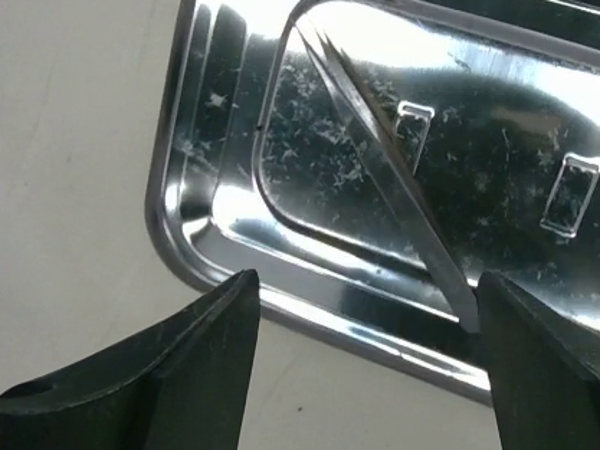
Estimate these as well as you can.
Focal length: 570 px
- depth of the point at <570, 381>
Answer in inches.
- 3.0 in
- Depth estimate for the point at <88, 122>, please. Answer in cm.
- 24.8 cm
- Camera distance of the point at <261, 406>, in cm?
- 25.1 cm
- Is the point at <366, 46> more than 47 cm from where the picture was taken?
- no
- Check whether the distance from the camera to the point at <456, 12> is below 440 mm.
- yes
